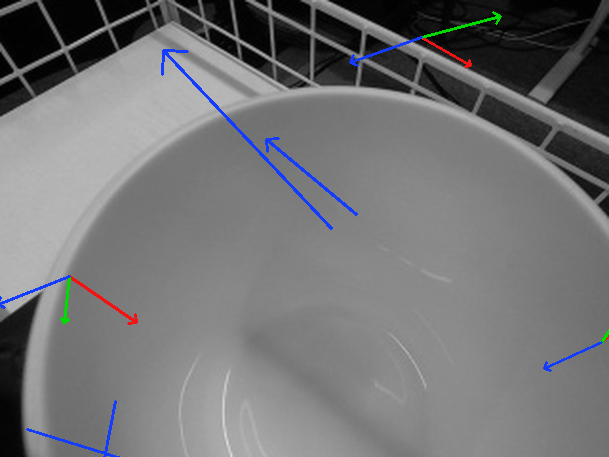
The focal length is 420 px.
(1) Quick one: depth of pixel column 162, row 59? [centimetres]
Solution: 21.6cm
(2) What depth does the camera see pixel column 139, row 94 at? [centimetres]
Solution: 20.2cm
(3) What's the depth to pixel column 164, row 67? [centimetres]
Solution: 21.3cm
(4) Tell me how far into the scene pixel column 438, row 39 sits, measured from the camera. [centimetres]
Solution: 163.6cm
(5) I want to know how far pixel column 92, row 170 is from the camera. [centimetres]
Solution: 17.6cm
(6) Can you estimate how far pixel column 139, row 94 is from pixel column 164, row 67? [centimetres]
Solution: 2.2cm
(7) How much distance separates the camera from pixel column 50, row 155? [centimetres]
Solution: 18.1cm
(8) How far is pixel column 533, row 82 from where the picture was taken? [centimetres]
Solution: 150.1cm
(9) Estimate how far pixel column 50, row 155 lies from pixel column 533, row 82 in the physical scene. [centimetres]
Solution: 170.8cm
